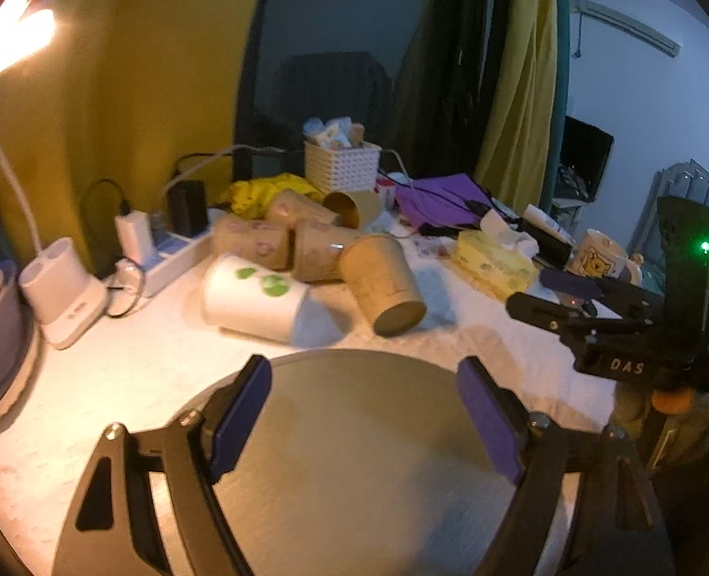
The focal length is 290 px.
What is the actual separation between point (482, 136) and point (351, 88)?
51.3 cm

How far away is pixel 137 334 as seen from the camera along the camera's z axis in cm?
23.1

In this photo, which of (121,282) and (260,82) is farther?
(260,82)

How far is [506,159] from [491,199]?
21.10 inches

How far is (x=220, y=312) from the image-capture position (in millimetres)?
225

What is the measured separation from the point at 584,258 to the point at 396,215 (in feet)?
1.113

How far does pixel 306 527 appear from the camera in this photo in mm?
131

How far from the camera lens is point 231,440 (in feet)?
0.246

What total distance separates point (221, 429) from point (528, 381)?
271 millimetres

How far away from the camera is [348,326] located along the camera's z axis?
0.279 metres

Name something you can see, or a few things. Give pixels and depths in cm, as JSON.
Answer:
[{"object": "dark mat", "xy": [354, 453], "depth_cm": 17.8}]

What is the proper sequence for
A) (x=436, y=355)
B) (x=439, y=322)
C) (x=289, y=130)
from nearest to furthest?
(x=436, y=355) → (x=439, y=322) → (x=289, y=130)

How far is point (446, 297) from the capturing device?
327 mm

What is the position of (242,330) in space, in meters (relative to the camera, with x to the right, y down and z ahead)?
(-0.098, 0.037, 0.239)

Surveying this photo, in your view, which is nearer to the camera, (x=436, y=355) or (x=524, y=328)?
(x=436, y=355)

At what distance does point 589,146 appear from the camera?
1094 mm

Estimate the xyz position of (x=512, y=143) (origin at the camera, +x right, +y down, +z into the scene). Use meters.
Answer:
(0.564, -0.518, 0.838)

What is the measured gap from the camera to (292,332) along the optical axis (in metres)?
0.234
